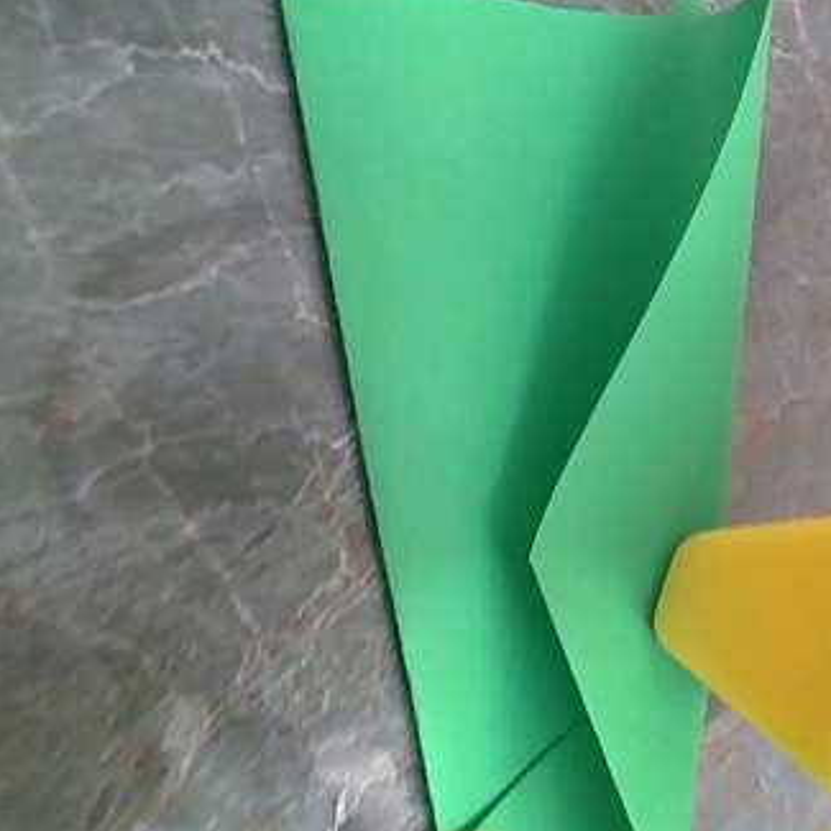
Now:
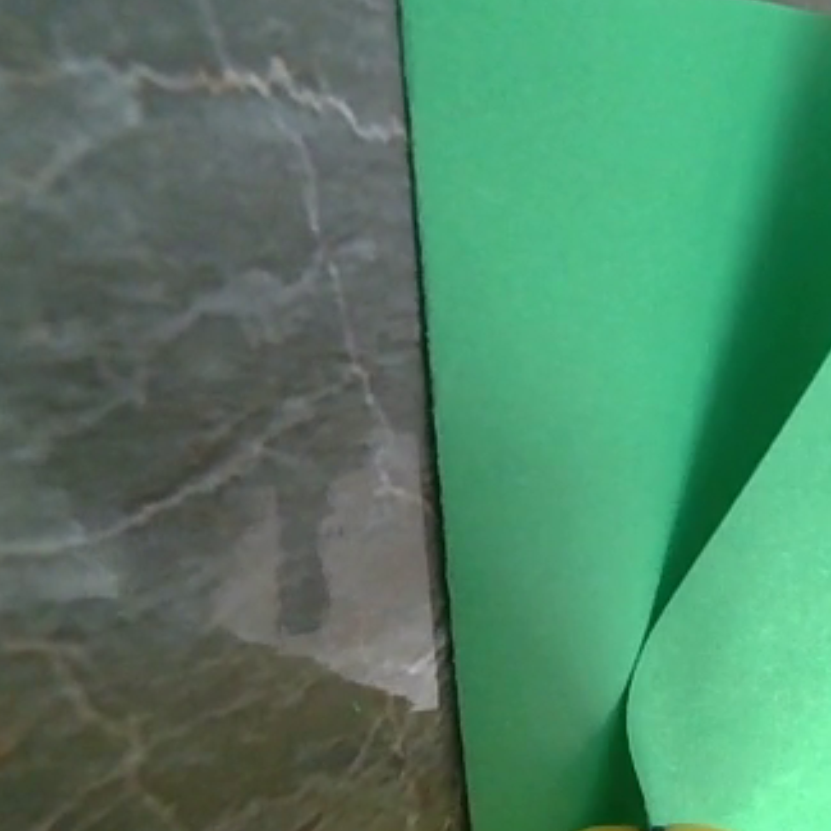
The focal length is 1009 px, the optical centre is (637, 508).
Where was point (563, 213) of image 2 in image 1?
[412, 140]
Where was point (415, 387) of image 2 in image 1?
[319, 250]
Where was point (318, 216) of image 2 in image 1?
[244, 134]
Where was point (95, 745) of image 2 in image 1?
[122, 433]
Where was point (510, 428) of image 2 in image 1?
[389, 282]
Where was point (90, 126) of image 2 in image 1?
[107, 74]
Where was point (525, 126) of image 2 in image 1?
[378, 84]
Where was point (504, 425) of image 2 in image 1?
[385, 279]
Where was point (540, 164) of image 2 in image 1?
[392, 108]
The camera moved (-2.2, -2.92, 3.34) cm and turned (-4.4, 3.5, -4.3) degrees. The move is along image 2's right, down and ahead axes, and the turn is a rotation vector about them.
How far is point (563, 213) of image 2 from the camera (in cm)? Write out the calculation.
Match in image 1: (412, 140)
Lens distortion: small
With the camera's turn undone = (412, 140) rotated by (4.4, -3.5, 4.3) degrees = (371, 24)
Parallax in x = 371 - 563 = -192 px
Pixels from centre = 371 - 637 = -266 px
Depth = (focal length * move right - pixels from centre * move ahead) / parallax = (1009 * (-2.2) - (-266) * 3.34) / (-192) = (-2219.8 - (-888.44)) / (-192) = -1331.36 / (-192) = 6.9 cm
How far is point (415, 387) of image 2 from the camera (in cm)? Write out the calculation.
Match in image 1: (319, 250)
Lens distortion: small
With the camera's turn undone = (319, 250) rotated by (4.4, -3.5, 4.3) degrees = (266, 132)
Parallax in y = 132 - 387 = -255 px
Pixels from centre = 132 - 508 = -376 px
Depth = (focal length * move down - pixels from centre * move ahead) / parallax = (1009 * (-2.92) - (-376) * 3.34) / (-255) = (-2946.28 - (-1255.84)) / (-255) = -1690.44 / (-255) = 6.6 cm
